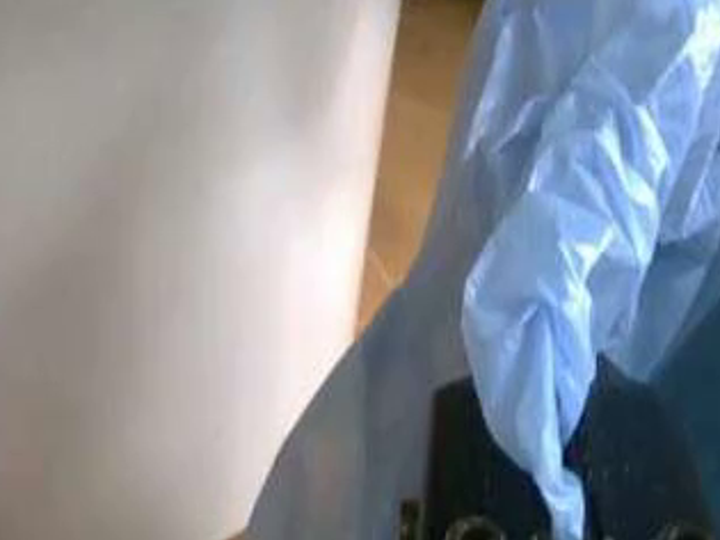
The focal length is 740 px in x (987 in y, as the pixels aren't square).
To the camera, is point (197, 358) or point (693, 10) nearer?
point (693, 10)

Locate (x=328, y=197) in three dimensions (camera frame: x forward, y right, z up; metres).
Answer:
(0.434, -0.017, 0.030)

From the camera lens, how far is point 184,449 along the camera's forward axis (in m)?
0.461

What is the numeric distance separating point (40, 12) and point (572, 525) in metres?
0.278

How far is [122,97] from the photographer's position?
33.5cm

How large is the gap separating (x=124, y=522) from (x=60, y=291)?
0.482 ft

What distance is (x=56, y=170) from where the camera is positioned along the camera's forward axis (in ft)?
1.134

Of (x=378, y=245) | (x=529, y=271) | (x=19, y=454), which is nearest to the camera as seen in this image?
(x=529, y=271)

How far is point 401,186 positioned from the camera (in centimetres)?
79.1

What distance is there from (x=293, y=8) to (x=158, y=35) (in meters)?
0.061

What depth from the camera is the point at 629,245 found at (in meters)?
0.105

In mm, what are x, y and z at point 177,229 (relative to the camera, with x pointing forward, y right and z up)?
(380, -87, 14)

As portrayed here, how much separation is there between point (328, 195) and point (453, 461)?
0.334 meters

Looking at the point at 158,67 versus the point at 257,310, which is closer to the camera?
the point at 158,67

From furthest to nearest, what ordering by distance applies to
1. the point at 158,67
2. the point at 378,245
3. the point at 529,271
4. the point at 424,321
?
1. the point at 378,245
2. the point at 158,67
3. the point at 424,321
4. the point at 529,271

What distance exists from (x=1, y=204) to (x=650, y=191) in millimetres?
315

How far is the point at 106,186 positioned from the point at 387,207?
17.15 inches

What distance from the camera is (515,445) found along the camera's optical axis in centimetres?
9.9

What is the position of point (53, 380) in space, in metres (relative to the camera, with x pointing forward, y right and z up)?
(0.412, -0.159, -0.045)

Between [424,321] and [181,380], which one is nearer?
[424,321]

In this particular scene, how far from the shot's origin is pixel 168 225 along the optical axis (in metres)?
0.375

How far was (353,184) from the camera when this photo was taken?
17.77 inches

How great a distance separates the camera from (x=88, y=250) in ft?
1.218
